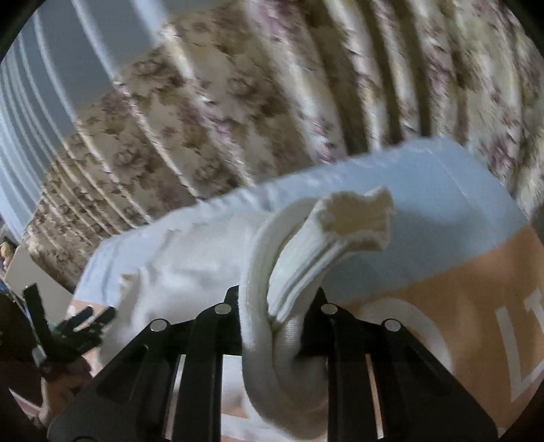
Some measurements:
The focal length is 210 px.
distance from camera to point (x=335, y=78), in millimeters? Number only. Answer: 391
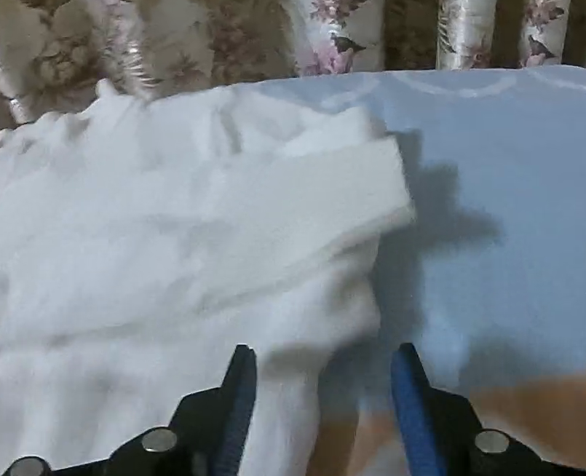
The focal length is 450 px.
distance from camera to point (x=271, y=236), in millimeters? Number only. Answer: 180
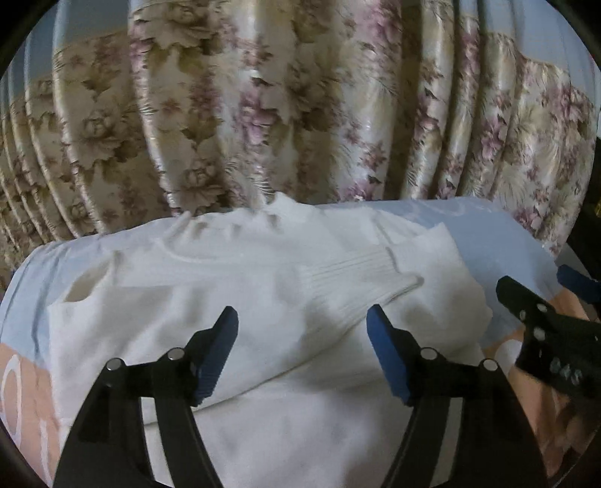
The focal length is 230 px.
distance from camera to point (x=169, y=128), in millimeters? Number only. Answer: 366
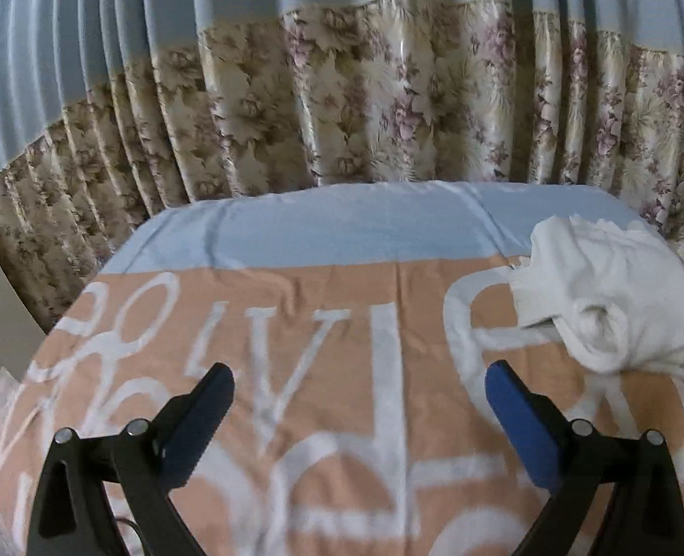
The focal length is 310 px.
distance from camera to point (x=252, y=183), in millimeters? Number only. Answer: 738
